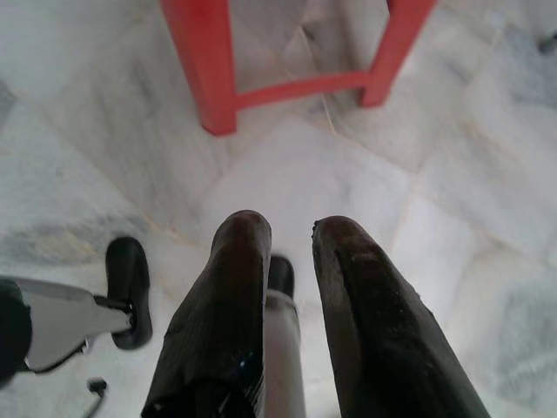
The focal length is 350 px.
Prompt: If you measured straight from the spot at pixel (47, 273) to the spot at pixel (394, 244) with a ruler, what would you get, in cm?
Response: approx 63.8cm

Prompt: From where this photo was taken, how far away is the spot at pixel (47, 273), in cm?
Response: 64.0cm or so.

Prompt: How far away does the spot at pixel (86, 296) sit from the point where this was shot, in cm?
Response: 44.7cm, roughly.

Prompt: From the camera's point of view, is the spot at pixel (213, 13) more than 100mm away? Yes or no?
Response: Yes

